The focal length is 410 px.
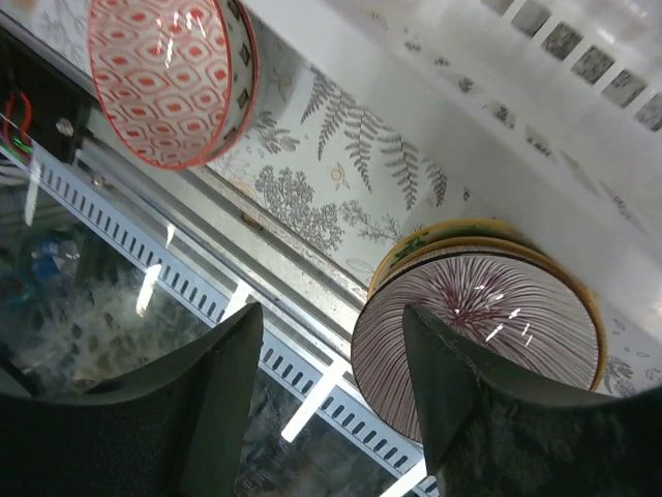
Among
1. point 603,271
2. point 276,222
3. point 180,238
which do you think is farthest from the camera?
point 180,238

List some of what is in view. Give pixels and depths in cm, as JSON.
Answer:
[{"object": "pink-red bowl", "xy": [167, 84], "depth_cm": 27.8}]

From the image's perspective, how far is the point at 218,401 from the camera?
9.3 cm

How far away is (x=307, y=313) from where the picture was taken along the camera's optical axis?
0.330 meters

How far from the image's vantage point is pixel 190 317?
379mm

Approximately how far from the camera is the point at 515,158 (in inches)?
4.30

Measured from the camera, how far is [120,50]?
25.9 cm

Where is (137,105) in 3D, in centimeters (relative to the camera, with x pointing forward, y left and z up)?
(27.0, 13.3, 10.0)

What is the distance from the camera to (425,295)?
0.737ft

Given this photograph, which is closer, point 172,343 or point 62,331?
point 172,343

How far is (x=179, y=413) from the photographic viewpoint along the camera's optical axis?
7.1 centimetres

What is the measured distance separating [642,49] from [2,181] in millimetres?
549

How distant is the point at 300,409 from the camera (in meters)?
0.364

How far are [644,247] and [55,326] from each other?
21.49 inches

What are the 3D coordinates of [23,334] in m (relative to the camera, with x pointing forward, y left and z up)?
(0.491, 0.382, -0.100)

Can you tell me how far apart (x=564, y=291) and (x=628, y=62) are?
0.124 metres

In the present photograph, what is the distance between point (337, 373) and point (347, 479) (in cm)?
11.3

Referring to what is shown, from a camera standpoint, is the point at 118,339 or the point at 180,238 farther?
the point at 118,339
